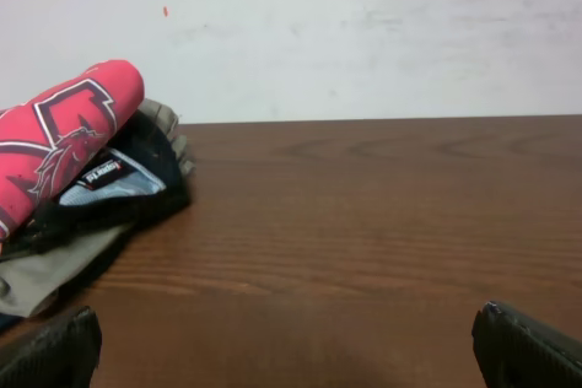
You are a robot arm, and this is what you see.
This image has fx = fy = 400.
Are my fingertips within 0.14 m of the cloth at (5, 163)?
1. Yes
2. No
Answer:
2.
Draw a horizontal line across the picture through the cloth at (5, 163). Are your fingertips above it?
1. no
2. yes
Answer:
1.
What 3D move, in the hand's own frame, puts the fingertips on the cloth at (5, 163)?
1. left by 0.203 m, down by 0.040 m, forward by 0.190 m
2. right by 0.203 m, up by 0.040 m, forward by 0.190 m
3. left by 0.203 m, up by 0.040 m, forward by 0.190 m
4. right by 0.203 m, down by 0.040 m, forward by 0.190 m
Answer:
1.
